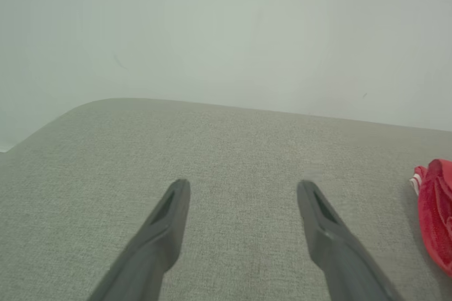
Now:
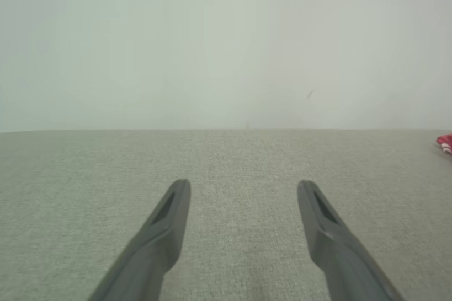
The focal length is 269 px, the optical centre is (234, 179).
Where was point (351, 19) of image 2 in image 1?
[411, 36]
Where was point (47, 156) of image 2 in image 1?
[181, 116]
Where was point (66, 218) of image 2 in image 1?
[206, 147]
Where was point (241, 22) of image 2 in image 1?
[317, 33]
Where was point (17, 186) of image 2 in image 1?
[170, 129]
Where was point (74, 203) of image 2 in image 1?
[208, 141]
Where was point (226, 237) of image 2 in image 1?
[300, 168]
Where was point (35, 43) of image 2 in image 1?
[161, 38]
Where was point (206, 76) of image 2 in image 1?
[282, 74]
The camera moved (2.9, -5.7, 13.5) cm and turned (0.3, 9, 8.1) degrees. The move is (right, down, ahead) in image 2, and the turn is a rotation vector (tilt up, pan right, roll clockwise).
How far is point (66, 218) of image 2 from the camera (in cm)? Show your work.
In image 1: (206, 147)
Lens distortion: small
With the camera's turn undone = (206, 147) rotated by (-0.3, -9, -8.1) degrees = (158, 155)
Disparity in x = 158 - 66 = 92 px
Pixels from centre = 158 - 234 = -76 px
Depth = (focal length * move right - pixels from centre * move ahead) / disparity = (269 * 2.9 - (-76) * 13.5) / 92 = (780.1 - (-1026)) / 92 = 1806.1 / 92 = 19.6 cm
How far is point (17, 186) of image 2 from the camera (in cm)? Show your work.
In image 1: (170, 129)
Lens distortion: too large to triangulate
Estimated depth: about 22.3 cm
